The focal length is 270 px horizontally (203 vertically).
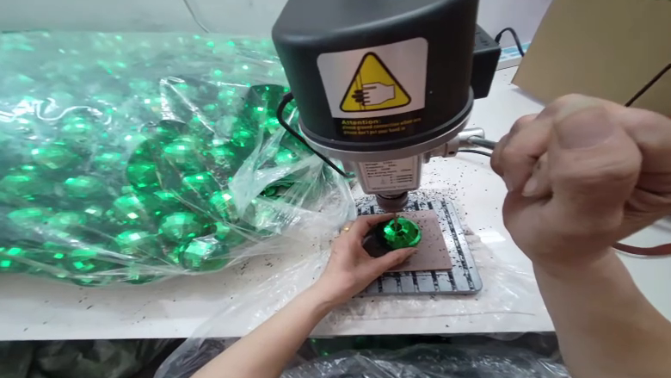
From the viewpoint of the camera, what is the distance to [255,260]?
1.370 feet

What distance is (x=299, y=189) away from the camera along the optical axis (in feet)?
1.458

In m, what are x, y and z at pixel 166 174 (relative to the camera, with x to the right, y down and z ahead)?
(-0.245, -0.028, 0.391)

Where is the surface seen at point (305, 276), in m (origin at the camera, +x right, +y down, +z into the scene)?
(-0.043, 0.167, 0.376)

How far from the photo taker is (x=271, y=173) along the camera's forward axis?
0.320m

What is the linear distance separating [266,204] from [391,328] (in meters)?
0.255

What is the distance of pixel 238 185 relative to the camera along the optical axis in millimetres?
325

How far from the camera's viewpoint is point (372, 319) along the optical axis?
1.039ft

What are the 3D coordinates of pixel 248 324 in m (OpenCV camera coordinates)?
(-0.119, 0.245, 0.349)

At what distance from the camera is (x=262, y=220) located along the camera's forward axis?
13.61 inches

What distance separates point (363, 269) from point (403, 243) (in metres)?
0.064

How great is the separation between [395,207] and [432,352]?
0.324m

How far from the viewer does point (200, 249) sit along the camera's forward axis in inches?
12.21

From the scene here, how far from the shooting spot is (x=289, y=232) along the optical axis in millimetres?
349

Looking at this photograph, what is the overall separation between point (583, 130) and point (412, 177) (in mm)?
110

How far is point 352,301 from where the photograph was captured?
336mm

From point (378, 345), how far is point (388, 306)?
482 millimetres
